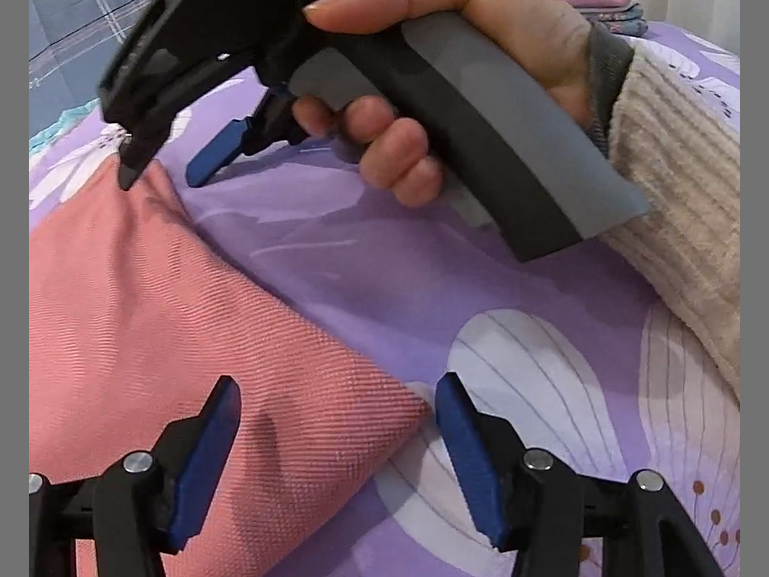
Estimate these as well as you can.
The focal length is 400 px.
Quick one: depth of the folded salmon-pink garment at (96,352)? 6 in.
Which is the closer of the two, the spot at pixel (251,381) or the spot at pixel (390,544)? The spot at pixel (390,544).
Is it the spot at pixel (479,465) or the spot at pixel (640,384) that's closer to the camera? The spot at pixel (479,465).
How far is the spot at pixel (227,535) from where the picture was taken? 4 in.
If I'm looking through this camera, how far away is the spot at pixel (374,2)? 4 in.
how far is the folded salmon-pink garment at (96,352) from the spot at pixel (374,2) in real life 7 in.
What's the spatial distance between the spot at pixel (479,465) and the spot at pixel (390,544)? 2 in.
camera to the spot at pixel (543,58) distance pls 4 in.
